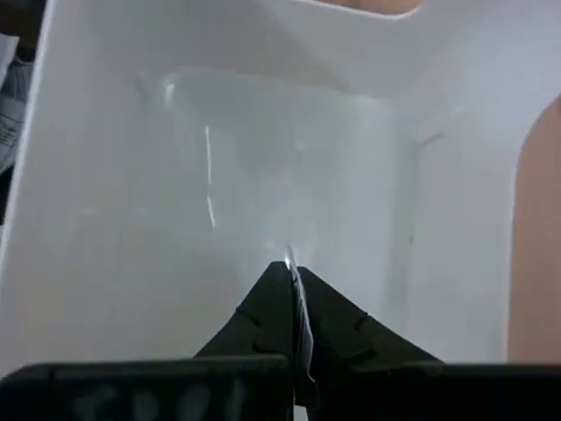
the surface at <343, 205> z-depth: 17.0 cm
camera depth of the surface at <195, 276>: 15.4 cm
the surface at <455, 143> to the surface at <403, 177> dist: 2.8 cm
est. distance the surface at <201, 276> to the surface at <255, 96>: 7.9 cm
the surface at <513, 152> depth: 12.5 cm
